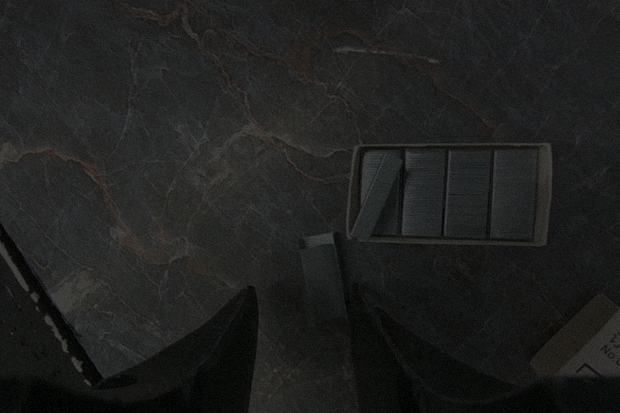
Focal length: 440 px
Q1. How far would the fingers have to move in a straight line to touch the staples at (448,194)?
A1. 57 mm.

